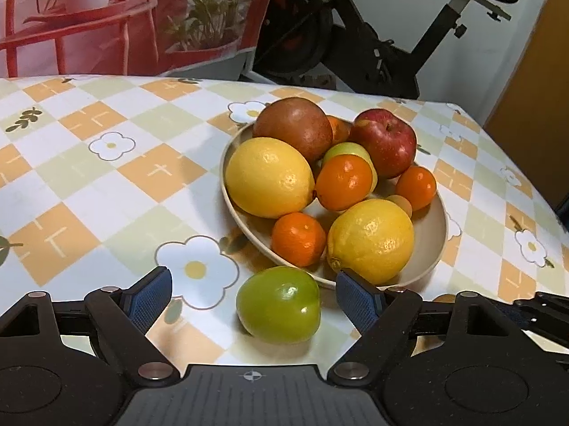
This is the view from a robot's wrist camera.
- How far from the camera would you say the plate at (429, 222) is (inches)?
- 10.3 in
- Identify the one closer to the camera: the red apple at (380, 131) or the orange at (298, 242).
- The orange
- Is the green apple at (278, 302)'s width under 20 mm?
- Nope
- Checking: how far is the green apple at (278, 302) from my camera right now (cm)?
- 16.3 cm
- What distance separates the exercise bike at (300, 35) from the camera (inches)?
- 47.2 in
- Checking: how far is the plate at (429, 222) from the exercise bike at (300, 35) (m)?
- 1.143 m
